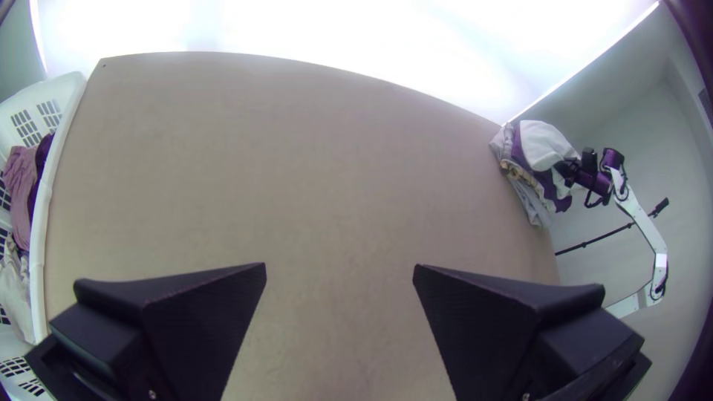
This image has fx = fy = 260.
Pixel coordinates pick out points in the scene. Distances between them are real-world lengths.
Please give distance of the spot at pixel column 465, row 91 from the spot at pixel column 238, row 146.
~887 mm
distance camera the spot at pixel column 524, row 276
Somewhere near 491 mm.
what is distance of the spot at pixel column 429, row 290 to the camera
Approximately 95 mm.
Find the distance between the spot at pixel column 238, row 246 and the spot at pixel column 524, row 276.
I'd say 625 mm.
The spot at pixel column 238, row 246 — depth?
That's 272 mm.
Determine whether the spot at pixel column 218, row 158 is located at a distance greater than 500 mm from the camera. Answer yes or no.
No
